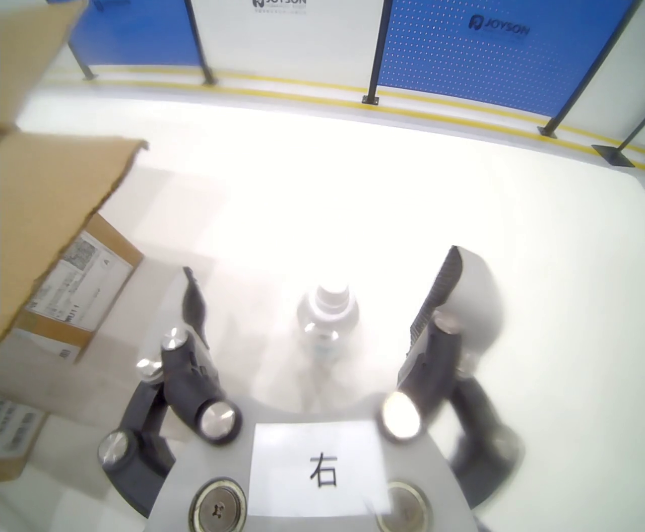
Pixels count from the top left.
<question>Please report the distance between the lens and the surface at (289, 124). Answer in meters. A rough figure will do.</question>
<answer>approximately 0.41 m</answer>
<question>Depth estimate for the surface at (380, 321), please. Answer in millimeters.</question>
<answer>approximately 242 mm</answer>
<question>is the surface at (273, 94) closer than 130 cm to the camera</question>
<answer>no</answer>
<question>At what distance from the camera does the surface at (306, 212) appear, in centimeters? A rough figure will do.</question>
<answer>approximately 31 cm</answer>
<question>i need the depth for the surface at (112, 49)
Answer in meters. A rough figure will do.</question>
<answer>approximately 2.12 m</answer>
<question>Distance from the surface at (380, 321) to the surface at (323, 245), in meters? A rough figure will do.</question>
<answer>approximately 0.11 m</answer>
